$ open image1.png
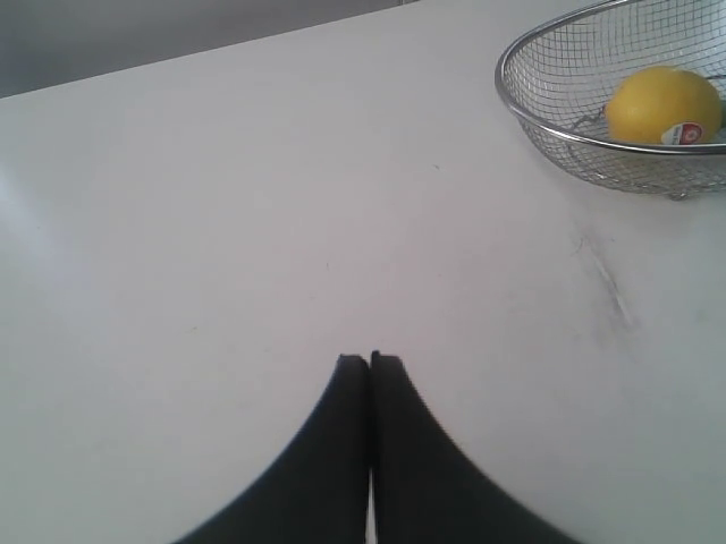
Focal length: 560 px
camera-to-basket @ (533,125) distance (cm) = 33.4
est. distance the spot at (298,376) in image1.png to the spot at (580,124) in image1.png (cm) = 28.1
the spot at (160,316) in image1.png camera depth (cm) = 33.7
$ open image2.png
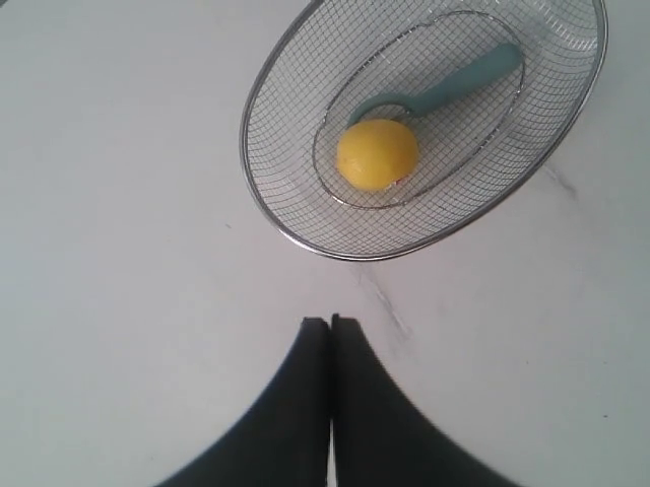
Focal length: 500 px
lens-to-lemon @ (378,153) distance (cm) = 38.8
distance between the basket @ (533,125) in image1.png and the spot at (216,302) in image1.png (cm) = 21.9
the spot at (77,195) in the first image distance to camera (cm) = 46.4
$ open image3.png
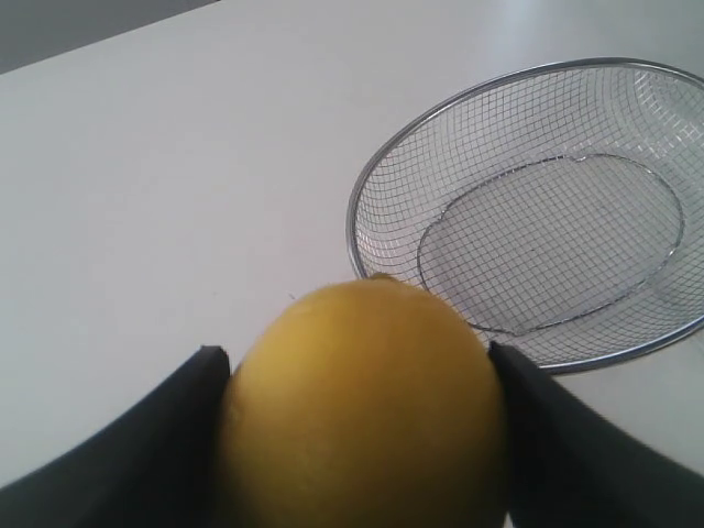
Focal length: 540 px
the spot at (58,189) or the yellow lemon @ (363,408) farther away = spot at (58,189)
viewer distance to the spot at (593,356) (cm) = 30.5
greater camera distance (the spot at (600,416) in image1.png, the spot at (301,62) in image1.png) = spot at (301,62) in image1.png
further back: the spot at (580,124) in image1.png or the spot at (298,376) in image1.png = spot at (580,124) in image1.png
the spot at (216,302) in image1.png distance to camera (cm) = 34.0
